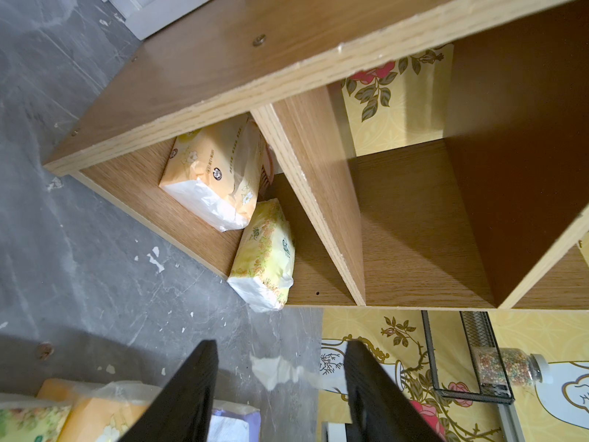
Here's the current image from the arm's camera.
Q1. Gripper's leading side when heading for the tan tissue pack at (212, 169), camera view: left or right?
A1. left

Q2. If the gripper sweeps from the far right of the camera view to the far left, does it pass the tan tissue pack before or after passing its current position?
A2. after

